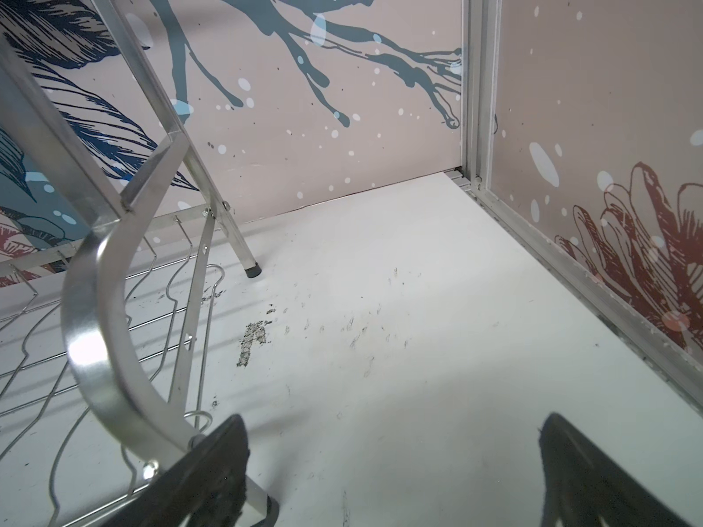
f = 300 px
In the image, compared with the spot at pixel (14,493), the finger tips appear higher.
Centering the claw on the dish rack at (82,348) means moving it 4.0 inches to the left and 0.8 inches up.
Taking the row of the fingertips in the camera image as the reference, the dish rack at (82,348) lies above it.
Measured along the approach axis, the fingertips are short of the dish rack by 0.5 inches.
